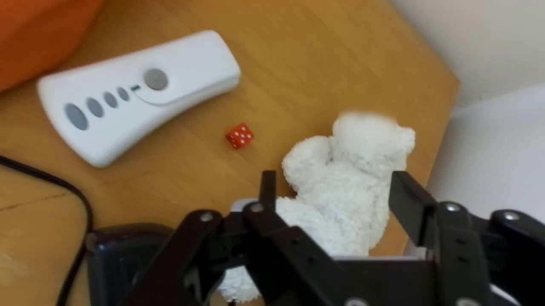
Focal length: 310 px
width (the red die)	0.019 m
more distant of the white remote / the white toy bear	the white toy bear
